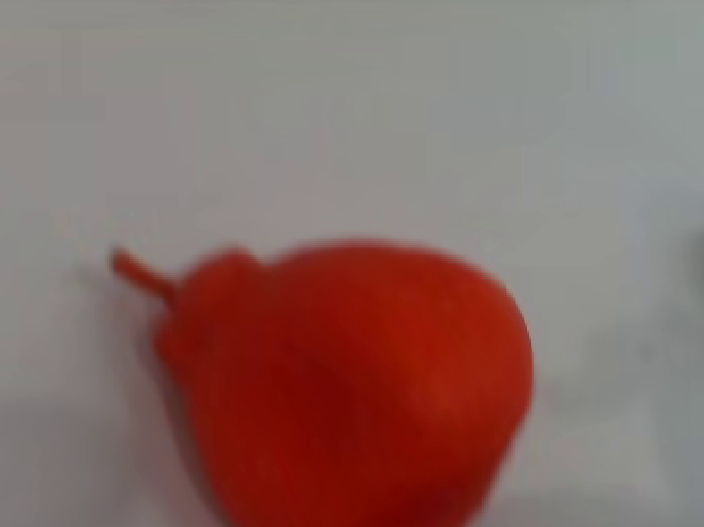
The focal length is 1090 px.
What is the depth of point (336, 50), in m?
0.35
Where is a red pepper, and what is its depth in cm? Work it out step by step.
Location: (352, 377)
Edges: (187, 421), (526, 407)
Size in pixels = sqrt((526 - 187)^2 + (421 - 407)^2) = 339 px
Actual size ≈ 7.6 cm
Depth = focal length * actual size / size in pixels = 1090 * 7.6 / 339 = 24.4 cm
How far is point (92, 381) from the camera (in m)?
0.26
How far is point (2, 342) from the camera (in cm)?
25.6
